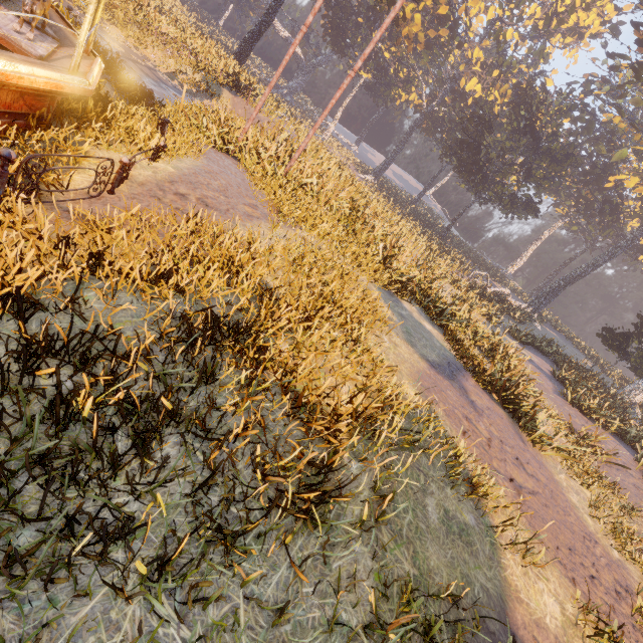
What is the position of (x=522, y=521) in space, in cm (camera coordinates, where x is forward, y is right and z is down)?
(526, 330, 328)

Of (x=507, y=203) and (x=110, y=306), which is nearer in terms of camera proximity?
(x=110, y=306)

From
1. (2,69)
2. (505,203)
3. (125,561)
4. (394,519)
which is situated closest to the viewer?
(125,561)

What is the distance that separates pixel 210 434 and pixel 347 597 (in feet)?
5.95

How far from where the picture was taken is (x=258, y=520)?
8.56 feet

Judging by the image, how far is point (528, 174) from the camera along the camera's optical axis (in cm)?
3244

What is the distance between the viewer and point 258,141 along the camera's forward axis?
1283 cm

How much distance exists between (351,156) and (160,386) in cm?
5902

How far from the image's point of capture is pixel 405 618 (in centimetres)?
234

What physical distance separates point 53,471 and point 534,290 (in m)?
56.5

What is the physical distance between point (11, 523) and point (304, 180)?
36.7 ft

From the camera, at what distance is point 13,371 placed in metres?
2.94

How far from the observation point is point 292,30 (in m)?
61.5

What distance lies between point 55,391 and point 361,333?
4388 mm

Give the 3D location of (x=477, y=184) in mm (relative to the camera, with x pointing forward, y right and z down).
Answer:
(34969, 16993, -14916)

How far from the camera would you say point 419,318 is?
1032 centimetres

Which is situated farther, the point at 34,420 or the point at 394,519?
the point at 394,519

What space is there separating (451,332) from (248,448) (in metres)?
9.58

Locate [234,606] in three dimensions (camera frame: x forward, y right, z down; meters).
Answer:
(2.30, -0.62, 2.04)

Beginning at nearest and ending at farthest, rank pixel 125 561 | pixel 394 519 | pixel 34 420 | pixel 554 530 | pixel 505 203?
pixel 125 561 → pixel 34 420 → pixel 394 519 → pixel 554 530 → pixel 505 203

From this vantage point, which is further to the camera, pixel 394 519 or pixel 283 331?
pixel 283 331

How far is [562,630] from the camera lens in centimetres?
393

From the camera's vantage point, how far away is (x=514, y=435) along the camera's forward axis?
328 inches
